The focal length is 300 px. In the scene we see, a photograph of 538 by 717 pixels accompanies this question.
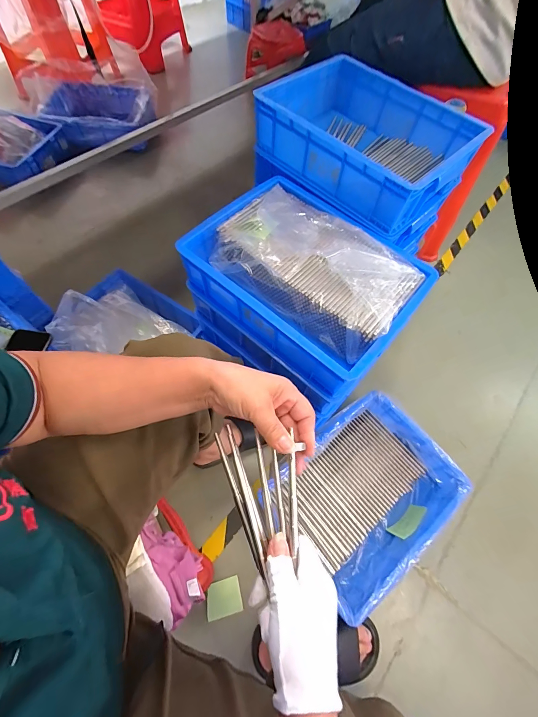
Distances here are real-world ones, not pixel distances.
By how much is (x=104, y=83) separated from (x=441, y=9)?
1.350m

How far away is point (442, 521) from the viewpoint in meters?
0.646

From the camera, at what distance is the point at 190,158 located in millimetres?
1384

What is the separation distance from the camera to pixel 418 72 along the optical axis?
75.7cm

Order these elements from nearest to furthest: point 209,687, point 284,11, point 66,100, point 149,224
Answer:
point 209,687, point 149,224, point 66,100, point 284,11

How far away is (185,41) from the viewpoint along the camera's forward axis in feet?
6.124

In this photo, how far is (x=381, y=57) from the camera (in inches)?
29.00

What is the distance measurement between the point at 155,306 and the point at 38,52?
1.290 m

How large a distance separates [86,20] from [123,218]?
0.981 m

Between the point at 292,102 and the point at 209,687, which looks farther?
the point at 292,102

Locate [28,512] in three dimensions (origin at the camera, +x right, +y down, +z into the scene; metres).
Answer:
(-0.175, 0.112, 0.221)

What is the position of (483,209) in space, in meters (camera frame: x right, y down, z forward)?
(0.919, -0.637, 1.297)

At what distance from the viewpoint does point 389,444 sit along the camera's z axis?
79.7 cm

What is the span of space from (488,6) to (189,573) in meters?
1.268

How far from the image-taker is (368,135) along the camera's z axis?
76.9 cm

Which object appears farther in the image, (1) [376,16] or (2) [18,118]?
(2) [18,118]

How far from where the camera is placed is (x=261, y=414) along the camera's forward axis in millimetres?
306

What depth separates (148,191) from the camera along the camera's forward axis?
147.5 cm

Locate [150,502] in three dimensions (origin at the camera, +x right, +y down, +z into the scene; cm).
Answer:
(-17.1, 20.9, 44.0)

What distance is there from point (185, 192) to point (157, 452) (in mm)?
1137

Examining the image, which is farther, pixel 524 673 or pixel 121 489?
pixel 524 673

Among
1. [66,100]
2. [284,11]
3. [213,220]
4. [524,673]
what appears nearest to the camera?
[213,220]

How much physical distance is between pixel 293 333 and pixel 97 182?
49.31 inches
